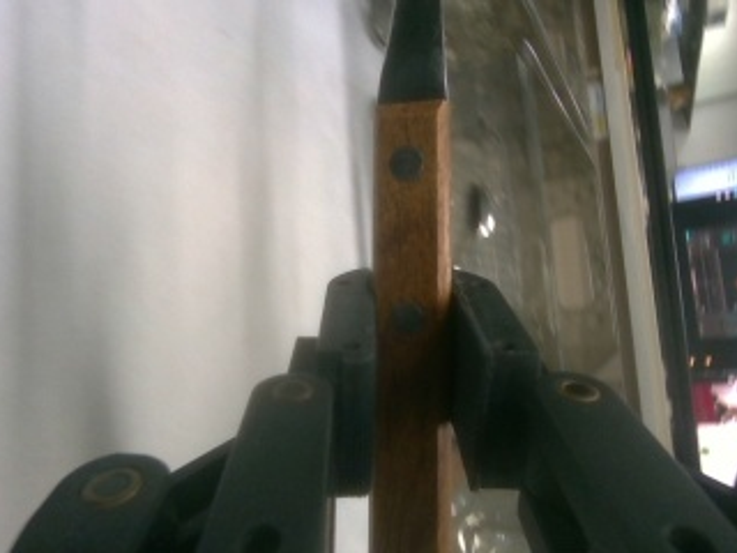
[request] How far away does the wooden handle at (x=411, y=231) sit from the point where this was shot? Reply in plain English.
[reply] The camera is 4 inches from the wooden handle at (x=411, y=231).
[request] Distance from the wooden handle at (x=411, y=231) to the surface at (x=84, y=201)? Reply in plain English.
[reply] It's about 3 inches.
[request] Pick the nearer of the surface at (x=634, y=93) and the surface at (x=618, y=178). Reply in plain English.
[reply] Going with the surface at (x=634, y=93).
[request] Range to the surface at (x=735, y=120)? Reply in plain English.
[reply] I'd estimate 133 inches.
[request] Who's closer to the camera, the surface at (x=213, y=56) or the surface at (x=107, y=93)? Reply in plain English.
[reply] Looks like the surface at (x=107, y=93).
